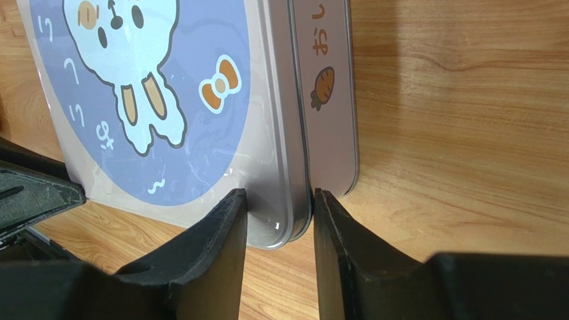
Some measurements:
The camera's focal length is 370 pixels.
Input: How far does pixel x=148, y=160 lie from the point of view of this shot?
1: 72.9 cm
2: 36.4 cm
3: 146.1 cm
4: 18.2 cm
Output: 4
Input: What depth would a depth sensor at the camera report for pixel x=175, y=313?
1: 3.2 cm
2: 12.8 cm
3: 5.1 cm
4: 8.1 cm
Output: 3
Input: Pixel x=470, y=125 or pixel x=111, y=272, which one's closer?
1: pixel x=111, y=272
2: pixel x=470, y=125
Output: 2
Input: Compute the norm of the vector from pixel x=453, y=177 to pixel x=470, y=125.
Output: 2.4 cm
Input: Tell me the distance between the camera and pixel x=384, y=232.
1: 48.2 cm
2: 18.7 cm
3: 30.0 cm
4: 77.4 cm
Output: 2
Input: depth of pixel x=567, y=285
1: 14.0 cm
2: 6.8 cm
3: 3.3 cm
Output: 3
Input: Camera-to-pixel x=453, y=177 range?
1: 5.4 cm
2: 9.2 cm
3: 15.9 cm
4: 3.1 cm
Output: 3
Input: Could you work out the distance between pixel x=567, y=285 and pixel x=175, y=313?
1: 4.5 cm
2: 2.8 cm
Output: 1
